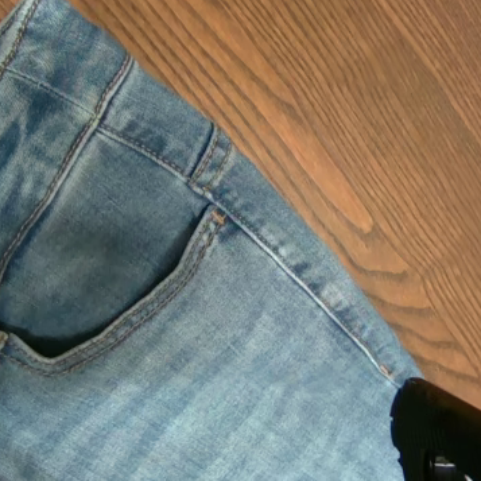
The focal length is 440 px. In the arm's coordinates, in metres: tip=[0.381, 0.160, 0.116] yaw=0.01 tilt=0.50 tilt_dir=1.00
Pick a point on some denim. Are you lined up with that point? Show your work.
Denim: at (50, 244)
Going straight down, the gripper lands at: (113, 297)
Error right in the image ~ -0.029 m
Error up in the image ~ 0.026 m
Image right, in the arm's axes = (cos(yaw), sin(yaw)) = (cos(0.01), sin(0.01)) = (1.000, 0.010)
Image up, in the arm's axes = (-sin(yaw), cos(yaw)) = (-0.010, 1.000)
Move = error right * image right + error up * image up = -0.029 * (1.000, 0.010) + 0.026 * (-0.010, 1.000) = (-0.029, 0.026) m
Target = tip + move = (0.381, 0.160) + (-0.029, 0.026) = (0.352, 0.186) m
Length of the move = sqrt((-0.029)**2 + 0.026**2) = 0.039 m
Lined up (within 0.02 m)? 0.039 >= 0.02, so no
